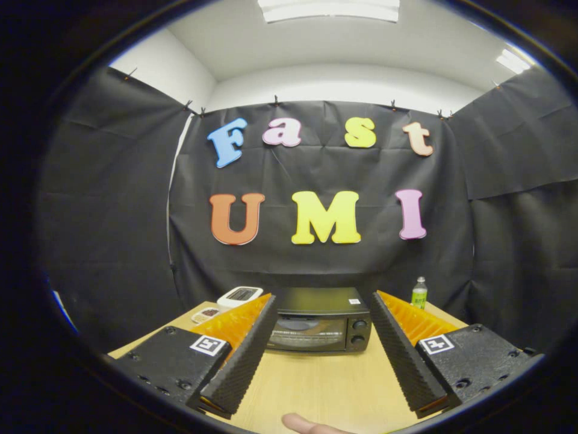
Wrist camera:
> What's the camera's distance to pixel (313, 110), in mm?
1159 mm
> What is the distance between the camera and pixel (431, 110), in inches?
41.6 in
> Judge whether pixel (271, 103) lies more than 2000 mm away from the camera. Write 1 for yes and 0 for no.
0
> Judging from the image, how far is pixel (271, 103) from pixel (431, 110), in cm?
126.5 cm
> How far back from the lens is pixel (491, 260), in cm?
59.9 cm
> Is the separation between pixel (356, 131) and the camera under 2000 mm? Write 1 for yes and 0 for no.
1
